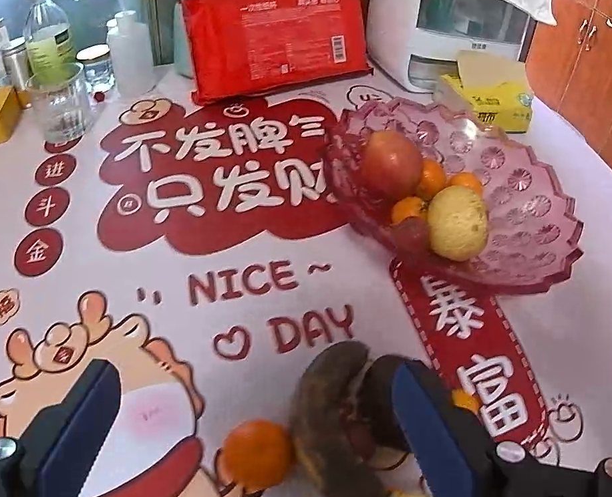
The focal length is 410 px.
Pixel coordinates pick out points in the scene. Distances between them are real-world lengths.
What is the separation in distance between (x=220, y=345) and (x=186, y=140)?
0.282 m

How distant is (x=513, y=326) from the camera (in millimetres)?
345

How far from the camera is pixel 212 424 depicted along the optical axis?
0.263m

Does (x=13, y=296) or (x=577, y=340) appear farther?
(x=577, y=340)

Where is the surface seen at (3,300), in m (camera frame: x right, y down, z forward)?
(-0.274, 0.047, 0.300)

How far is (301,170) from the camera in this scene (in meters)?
0.456

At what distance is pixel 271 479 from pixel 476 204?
0.904 ft

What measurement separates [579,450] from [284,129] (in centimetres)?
48.4

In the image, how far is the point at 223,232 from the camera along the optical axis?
381mm

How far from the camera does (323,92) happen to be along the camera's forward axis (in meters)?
0.588

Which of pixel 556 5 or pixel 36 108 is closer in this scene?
pixel 36 108

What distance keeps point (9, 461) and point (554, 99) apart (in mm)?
2460

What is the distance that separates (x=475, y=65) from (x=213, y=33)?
1.269 feet

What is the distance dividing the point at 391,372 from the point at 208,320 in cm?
14.9

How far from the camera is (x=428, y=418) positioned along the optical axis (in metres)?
0.092

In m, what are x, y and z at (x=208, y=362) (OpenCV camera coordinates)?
(-0.072, 0.086, 0.294)

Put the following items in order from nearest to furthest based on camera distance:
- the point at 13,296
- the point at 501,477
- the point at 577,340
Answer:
1. the point at 501,477
2. the point at 13,296
3. the point at 577,340

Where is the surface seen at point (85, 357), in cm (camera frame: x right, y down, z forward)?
(-17.1, 8.6, 28.0)

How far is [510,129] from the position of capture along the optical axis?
1.877 feet

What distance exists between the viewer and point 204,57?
0.485 meters

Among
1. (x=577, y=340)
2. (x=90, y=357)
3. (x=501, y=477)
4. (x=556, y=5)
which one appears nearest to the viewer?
(x=501, y=477)

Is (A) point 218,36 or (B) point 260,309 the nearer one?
(B) point 260,309

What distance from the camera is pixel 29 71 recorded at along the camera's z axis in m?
0.476
